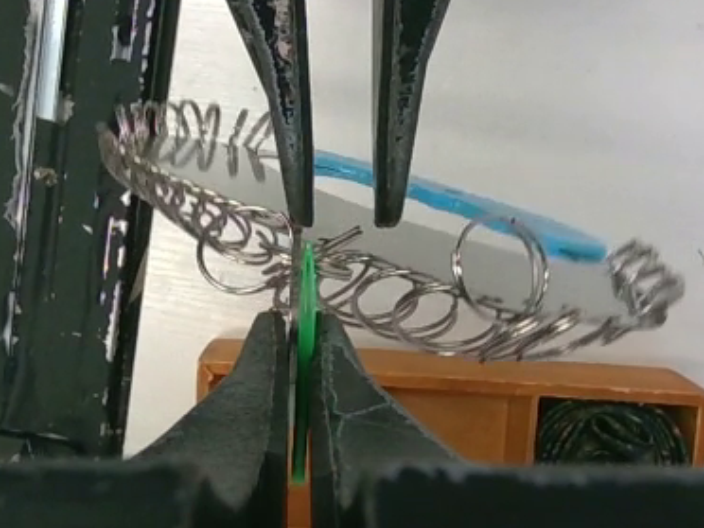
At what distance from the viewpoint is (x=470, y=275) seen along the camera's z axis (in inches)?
16.44

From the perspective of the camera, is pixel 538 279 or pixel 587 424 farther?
pixel 538 279

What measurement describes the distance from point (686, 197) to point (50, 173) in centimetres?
35.4

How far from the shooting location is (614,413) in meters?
0.37

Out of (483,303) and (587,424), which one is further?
(483,303)

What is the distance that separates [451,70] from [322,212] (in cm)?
10.5

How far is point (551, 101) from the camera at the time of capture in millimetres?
406

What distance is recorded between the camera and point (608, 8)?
1.310 ft

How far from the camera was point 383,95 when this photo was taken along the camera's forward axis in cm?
14.6

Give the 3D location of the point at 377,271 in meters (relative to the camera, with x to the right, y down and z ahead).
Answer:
(0.014, 0.004, 0.416)

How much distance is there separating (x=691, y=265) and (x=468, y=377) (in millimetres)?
146

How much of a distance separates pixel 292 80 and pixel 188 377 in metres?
0.31

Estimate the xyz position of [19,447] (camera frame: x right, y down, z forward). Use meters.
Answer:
(-0.194, 0.107, 0.422)

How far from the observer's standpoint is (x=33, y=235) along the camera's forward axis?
411 millimetres

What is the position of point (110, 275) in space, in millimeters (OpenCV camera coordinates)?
(-138, 6, 416)

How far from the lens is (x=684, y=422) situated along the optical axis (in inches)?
15.22

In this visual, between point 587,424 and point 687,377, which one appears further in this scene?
point 687,377

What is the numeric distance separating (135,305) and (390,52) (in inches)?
12.46

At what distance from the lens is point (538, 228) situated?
415mm

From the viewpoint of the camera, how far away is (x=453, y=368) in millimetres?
394
